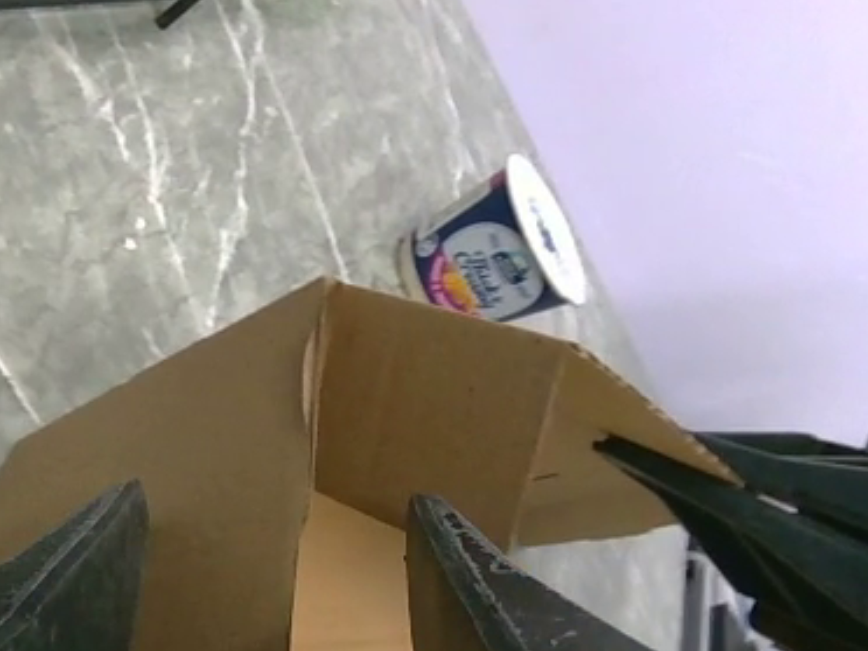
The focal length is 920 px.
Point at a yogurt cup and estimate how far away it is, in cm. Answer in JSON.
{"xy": [495, 257], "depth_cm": 38.8}
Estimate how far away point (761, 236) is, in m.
0.721
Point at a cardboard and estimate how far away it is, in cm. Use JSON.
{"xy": [290, 409], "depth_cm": 15.7}
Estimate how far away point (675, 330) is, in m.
0.777
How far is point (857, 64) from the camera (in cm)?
65.1
